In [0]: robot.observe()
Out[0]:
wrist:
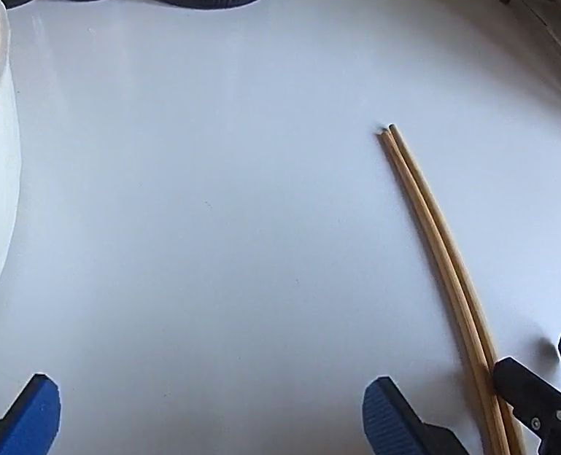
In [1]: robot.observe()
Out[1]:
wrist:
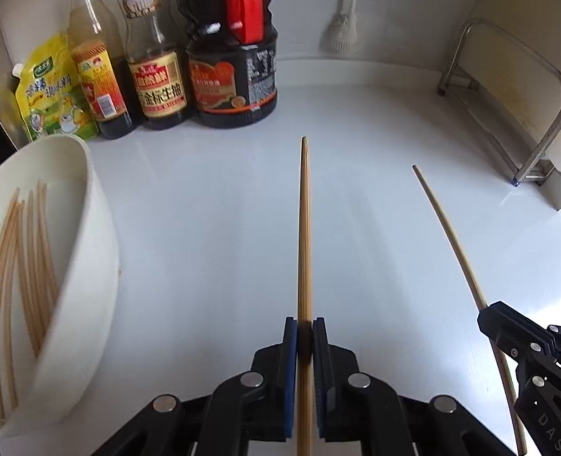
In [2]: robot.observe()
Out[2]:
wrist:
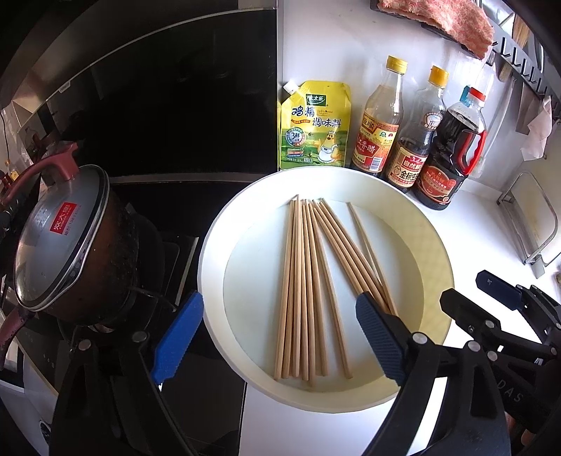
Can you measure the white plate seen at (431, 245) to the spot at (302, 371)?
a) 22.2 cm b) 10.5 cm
a) 22.2 cm
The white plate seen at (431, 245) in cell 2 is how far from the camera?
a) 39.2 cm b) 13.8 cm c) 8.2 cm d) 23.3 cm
d) 23.3 cm
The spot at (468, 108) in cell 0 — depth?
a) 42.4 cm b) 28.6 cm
b) 28.6 cm
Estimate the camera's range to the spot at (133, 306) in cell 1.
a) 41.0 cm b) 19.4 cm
b) 19.4 cm
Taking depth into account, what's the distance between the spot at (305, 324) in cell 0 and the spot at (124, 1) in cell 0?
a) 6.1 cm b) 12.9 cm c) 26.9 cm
c) 26.9 cm
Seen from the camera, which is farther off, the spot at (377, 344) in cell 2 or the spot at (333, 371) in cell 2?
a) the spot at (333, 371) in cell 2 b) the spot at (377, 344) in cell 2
a) the spot at (333, 371) in cell 2
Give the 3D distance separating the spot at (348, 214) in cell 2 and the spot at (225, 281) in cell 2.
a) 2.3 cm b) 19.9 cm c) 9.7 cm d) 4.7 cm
b) 19.9 cm
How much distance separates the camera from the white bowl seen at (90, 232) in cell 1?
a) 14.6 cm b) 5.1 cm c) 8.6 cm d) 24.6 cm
a) 14.6 cm
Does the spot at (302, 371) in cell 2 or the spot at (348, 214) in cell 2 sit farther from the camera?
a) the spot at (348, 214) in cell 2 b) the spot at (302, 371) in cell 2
a) the spot at (348, 214) in cell 2
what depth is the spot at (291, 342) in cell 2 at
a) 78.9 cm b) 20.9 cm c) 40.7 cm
b) 20.9 cm
